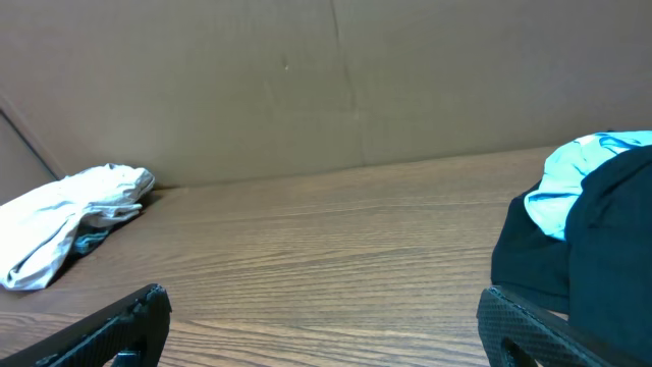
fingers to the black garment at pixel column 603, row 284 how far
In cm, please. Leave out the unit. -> 28.9
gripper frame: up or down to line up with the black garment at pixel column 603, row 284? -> down
